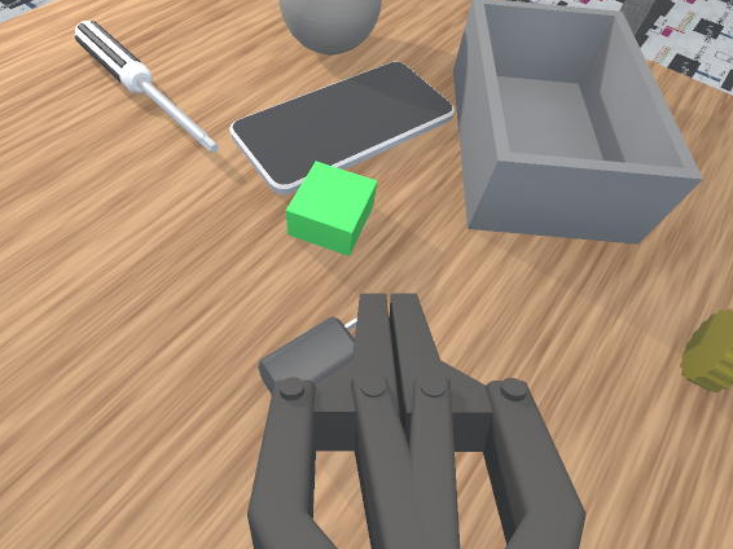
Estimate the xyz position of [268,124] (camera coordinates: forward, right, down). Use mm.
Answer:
(296, -64, -97)

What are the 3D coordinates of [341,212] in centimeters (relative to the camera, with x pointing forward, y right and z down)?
(24.5, -1.4, -3.3)

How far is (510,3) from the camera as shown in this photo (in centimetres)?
31.1

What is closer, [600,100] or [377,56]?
[600,100]

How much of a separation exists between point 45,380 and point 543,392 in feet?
0.76

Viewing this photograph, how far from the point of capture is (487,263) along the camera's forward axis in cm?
26.3

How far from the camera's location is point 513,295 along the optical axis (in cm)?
25.3

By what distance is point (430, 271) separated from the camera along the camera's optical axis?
0.26 meters

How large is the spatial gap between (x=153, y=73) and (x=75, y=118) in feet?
0.21

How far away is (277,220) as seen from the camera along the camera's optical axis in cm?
26.6

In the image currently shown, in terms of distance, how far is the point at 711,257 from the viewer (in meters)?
0.28

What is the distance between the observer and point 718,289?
268mm

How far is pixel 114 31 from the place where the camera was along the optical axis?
0.35 meters

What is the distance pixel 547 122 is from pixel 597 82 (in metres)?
0.04

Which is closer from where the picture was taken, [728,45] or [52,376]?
[52,376]

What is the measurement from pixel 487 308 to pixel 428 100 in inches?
6.30
